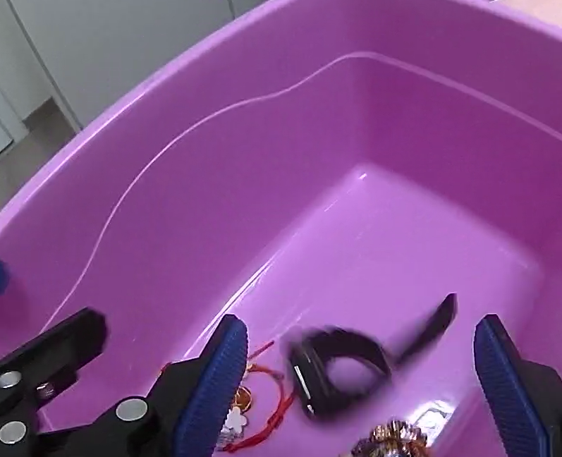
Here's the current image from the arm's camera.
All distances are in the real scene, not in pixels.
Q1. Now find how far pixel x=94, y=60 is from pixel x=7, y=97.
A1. As the crow flies, pixel x=7, y=97 to pixel x=94, y=60 is 67.6 cm.

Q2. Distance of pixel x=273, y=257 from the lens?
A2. The camera depth at pixel x=273, y=257 is 35.9 cm.

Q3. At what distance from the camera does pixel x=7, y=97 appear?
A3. The distance from the camera to pixel x=7, y=97 is 132.8 cm.

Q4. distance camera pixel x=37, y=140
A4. Measured from the camera, pixel x=37, y=140 is 142.7 cm away.

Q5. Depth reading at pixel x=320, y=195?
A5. The distance between the lens and pixel x=320, y=195 is 37.6 cm.

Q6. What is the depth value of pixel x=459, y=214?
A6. Pixel x=459, y=214 has a depth from the camera of 34.1 cm.

